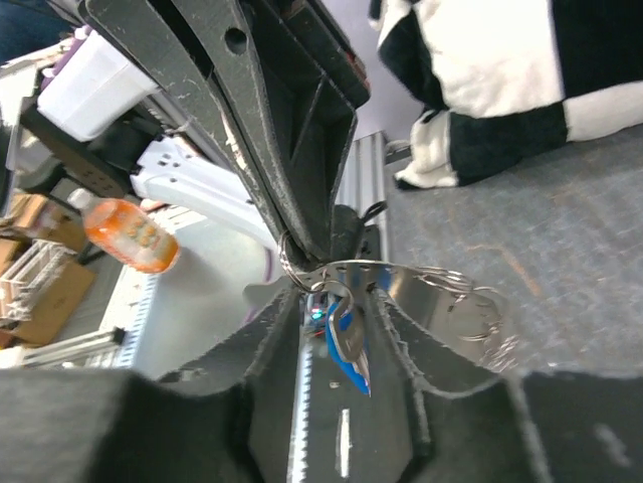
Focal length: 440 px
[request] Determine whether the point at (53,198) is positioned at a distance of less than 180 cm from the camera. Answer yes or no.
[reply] No.
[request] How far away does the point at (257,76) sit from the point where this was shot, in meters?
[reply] Looks like 0.149 m.
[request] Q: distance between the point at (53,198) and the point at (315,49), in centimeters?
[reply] Best guess: 309.7 cm.
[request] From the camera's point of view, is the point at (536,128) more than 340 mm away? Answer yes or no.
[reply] Yes.
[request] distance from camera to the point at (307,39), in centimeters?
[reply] Maybe 17.4 cm.
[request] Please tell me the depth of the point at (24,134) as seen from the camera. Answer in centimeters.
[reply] Looks like 47.4 cm.
